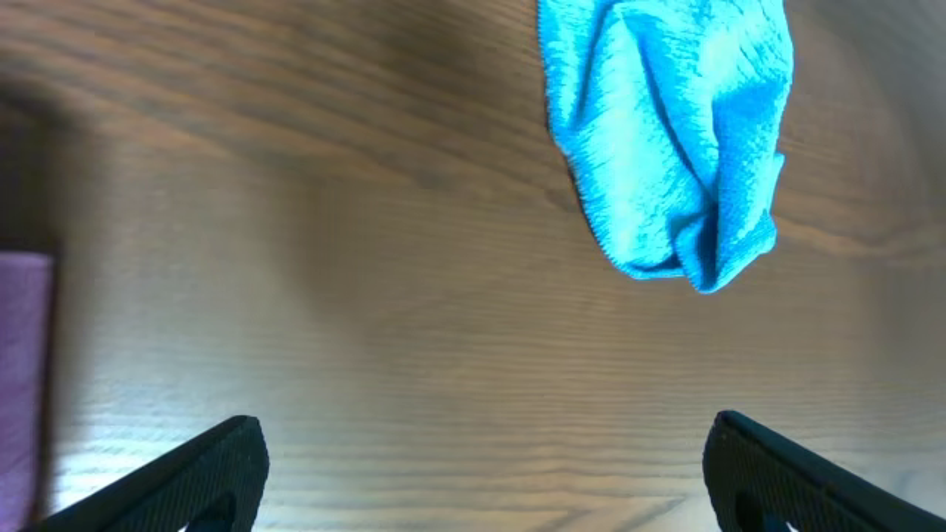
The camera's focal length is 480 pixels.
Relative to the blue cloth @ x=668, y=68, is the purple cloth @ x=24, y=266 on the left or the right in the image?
Left
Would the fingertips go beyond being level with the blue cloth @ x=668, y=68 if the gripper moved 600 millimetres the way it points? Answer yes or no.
Yes
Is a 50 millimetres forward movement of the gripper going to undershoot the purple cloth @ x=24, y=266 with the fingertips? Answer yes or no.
Yes
